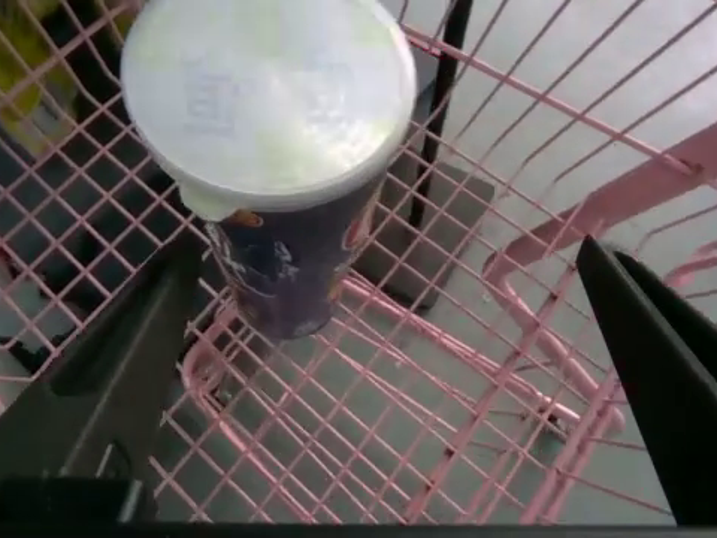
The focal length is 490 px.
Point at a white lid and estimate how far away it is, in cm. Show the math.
Pixel: (269, 84)
Edges: (129, 109), (411, 109)
Span in the image = 411 - 129 = 282 px
Real span: about 7.3 cm
Depth = focal length * real span / span in the image = 490 * 7.3 / 282 = 12.7 cm
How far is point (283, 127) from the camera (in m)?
0.13
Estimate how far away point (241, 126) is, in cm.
12.4
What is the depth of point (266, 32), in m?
0.13
